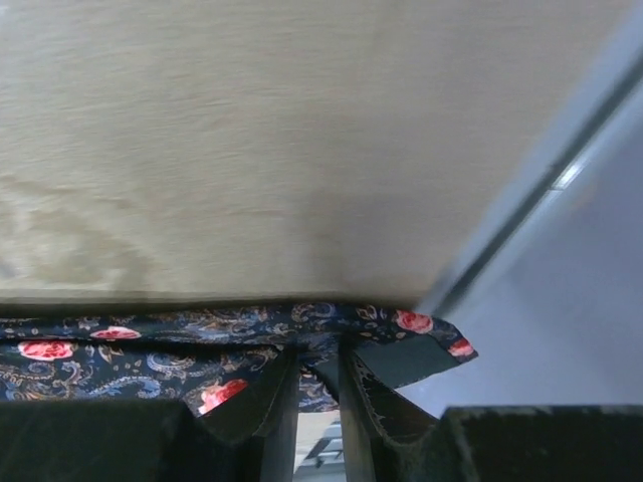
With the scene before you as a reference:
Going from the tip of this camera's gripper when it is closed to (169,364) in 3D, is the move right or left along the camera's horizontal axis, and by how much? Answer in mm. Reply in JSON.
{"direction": "left", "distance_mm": 43}

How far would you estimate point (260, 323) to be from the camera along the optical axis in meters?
0.128

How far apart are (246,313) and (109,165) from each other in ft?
0.192

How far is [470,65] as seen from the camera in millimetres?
83

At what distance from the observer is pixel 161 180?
0.091 meters

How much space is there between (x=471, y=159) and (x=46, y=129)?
3.44 inches

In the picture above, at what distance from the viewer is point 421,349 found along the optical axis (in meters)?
0.145

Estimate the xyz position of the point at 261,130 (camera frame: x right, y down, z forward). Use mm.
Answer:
(-12, -22, 86)

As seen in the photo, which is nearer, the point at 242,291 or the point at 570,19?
the point at 570,19

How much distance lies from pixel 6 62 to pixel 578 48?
10.1 cm

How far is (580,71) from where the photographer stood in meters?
0.088

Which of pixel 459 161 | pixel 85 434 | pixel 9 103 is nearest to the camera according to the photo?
pixel 85 434

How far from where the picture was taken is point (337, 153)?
0.306 feet

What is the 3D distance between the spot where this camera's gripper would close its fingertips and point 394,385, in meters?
0.031

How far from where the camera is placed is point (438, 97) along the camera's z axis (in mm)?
87

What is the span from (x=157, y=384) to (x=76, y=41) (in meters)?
0.097

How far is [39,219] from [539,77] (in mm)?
108

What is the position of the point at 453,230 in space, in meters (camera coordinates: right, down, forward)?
(0.036, -0.003, 0.120)

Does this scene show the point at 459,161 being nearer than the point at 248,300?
Yes

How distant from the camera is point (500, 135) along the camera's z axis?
97mm

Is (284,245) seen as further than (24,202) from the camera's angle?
Yes

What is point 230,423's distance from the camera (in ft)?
0.124

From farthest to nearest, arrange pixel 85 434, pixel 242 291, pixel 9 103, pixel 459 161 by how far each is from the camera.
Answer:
1. pixel 242 291
2. pixel 459 161
3. pixel 9 103
4. pixel 85 434

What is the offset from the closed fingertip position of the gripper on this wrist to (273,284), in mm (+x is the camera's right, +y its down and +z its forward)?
(-12, -25, -21)

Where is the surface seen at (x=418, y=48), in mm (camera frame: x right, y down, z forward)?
(17, -35, 78)

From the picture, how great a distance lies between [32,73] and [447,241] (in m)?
0.101
